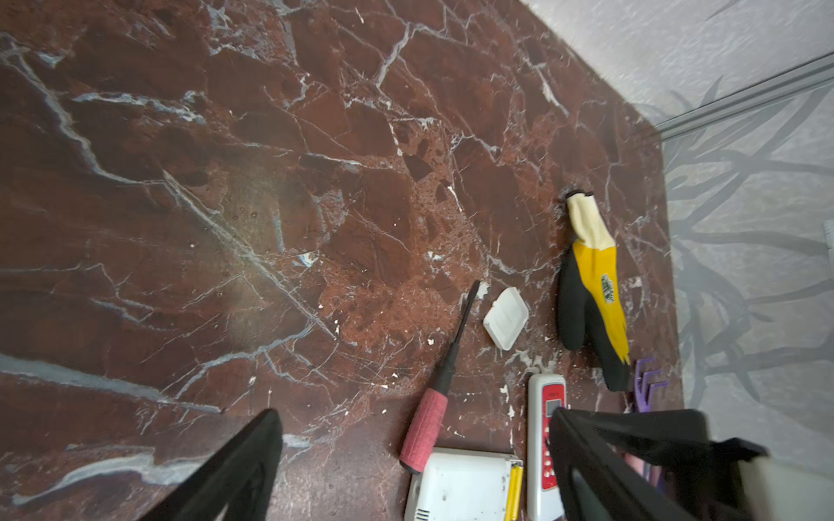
**With a left-right mirroring error, which side of the gripper would the white remote at pixel x=545, y=387 show up on in the camera image, right or left?**
Left

**Does moving the white remote at pixel x=545, y=387 to the image centre require decreasing its x-coordinate?**
Yes

